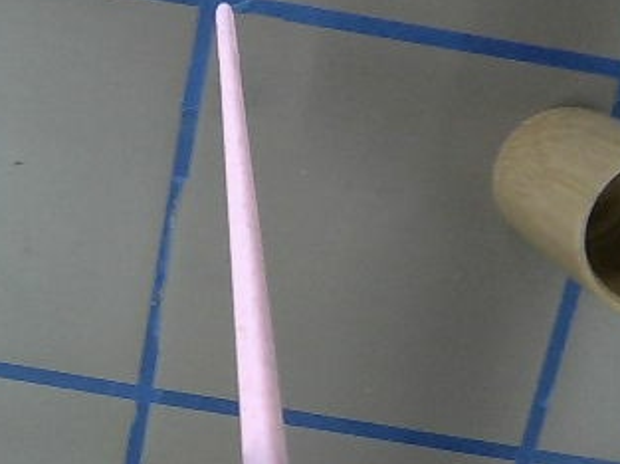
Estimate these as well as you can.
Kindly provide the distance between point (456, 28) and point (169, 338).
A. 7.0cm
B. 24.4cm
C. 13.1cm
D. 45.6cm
B
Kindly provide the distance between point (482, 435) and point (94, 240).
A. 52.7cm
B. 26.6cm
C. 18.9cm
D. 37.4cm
B
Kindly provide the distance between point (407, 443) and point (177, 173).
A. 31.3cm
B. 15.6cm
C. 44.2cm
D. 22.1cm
D
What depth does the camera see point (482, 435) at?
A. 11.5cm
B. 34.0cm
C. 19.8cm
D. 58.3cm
D
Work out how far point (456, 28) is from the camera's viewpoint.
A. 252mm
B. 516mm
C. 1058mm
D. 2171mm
B
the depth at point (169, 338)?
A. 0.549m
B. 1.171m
A
